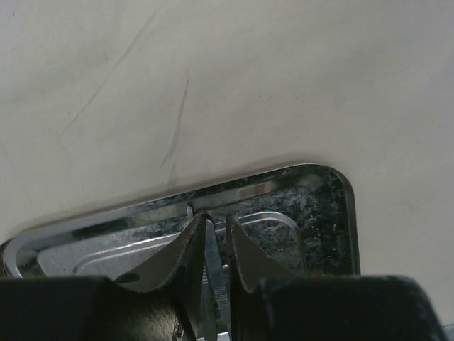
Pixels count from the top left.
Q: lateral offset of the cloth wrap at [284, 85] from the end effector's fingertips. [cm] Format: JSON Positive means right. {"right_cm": 4}
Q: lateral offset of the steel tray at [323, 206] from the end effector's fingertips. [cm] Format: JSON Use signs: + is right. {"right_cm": 7}
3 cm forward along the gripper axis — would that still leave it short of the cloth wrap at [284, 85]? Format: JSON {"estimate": true}
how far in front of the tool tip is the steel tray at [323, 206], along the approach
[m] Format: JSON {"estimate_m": 0.03}
